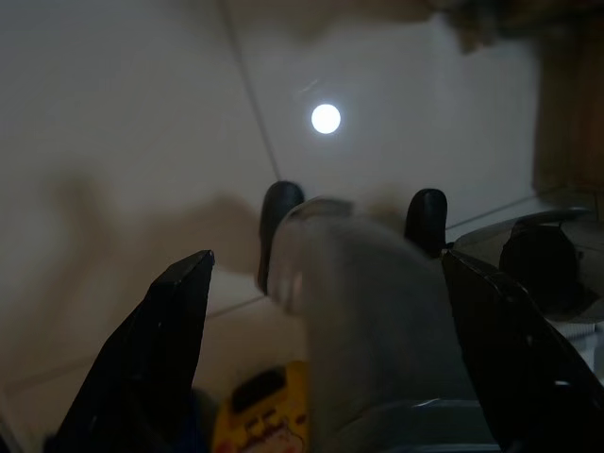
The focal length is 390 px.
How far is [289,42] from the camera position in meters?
0.581

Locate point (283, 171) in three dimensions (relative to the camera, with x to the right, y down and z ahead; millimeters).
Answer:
(-40, -86, 624)

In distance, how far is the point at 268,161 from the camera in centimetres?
61.9

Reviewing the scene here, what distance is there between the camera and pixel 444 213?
66.6 cm

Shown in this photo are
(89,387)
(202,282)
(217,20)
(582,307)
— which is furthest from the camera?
(217,20)

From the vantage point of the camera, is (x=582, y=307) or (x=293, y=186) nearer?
(x=582, y=307)

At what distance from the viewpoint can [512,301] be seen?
0.083 meters

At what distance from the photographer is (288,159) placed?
62.1cm

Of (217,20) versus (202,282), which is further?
(217,20)

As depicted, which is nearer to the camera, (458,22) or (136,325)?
(136,325)

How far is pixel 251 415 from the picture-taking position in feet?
1.989

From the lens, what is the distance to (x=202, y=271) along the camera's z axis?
104 millimetres

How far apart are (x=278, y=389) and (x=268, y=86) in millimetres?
488

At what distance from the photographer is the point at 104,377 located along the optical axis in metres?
0.068

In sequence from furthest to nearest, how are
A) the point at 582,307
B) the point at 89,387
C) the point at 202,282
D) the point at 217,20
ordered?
the point at 217,20
the point at 582,307
the point at 202,282
the point at 89,387

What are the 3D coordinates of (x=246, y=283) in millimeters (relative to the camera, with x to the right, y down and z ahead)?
(-105, 100, 655)

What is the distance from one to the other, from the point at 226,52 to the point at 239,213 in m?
0.247

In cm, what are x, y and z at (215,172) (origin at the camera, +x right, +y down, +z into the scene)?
(-14.8, -8.3, 61.5)

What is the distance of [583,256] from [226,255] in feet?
1.590

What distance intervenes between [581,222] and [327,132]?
0.378 meters

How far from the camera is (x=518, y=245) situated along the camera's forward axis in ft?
1.219

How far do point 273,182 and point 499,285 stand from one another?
0.554 metres

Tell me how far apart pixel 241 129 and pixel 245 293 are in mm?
272
